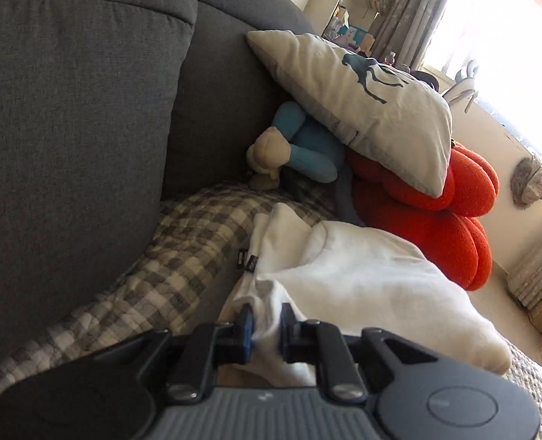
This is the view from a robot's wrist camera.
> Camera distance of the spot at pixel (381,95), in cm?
About 39 cm
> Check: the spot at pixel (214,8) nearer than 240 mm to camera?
No
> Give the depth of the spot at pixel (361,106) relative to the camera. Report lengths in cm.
About 38 cm
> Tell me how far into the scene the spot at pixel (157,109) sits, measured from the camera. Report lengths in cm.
About 23 cm
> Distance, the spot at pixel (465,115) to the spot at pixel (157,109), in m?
About 2.32 m
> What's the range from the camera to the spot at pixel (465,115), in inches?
About 67 in
